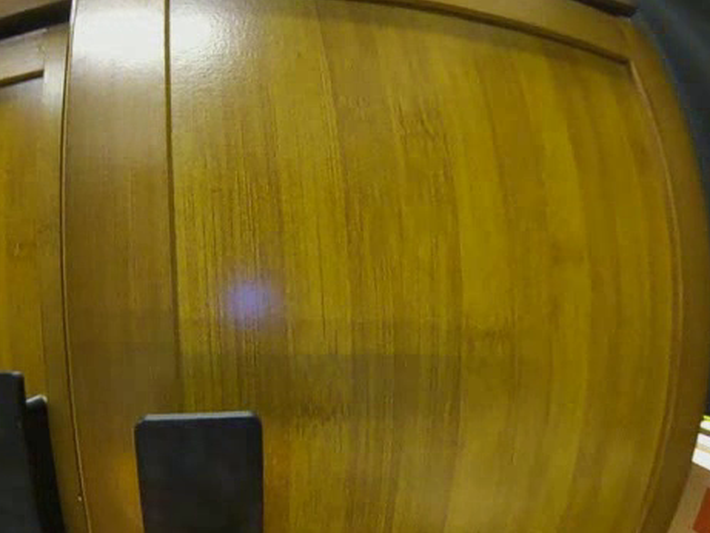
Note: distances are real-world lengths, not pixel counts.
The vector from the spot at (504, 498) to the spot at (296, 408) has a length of 0.11 meters.
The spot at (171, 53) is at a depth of 0.16 meters.
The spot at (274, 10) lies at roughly 0.17 meters from the camera.
